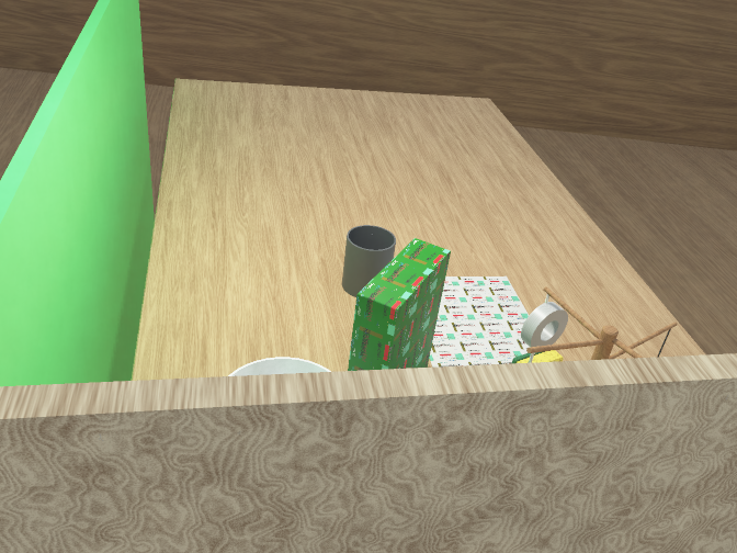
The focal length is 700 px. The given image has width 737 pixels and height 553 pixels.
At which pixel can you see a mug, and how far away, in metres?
(365, 259), 1.166 metres

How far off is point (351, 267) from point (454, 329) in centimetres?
20.4

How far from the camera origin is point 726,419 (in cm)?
39.5

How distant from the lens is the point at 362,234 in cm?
122.9

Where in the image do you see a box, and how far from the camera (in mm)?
(399, 311), 840 mm

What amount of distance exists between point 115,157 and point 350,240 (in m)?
0.578

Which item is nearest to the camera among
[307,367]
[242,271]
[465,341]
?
[307,367]

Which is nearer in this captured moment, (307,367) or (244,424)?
(244,424)

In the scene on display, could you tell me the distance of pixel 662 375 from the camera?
370mm

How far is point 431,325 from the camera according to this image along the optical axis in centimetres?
100.8

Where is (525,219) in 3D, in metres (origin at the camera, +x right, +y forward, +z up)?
(0.348, 1.522, 0.125)

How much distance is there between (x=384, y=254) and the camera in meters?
1.166

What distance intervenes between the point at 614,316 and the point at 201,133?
104.9 cm

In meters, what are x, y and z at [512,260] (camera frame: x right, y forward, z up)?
(0.287, 1.372, 0.032)

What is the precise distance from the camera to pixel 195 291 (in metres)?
1.180

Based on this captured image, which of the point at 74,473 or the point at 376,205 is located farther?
the point at 376,205

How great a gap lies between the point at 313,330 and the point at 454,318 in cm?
24.6

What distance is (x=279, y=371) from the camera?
3.168 feet

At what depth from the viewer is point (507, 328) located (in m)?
1.183
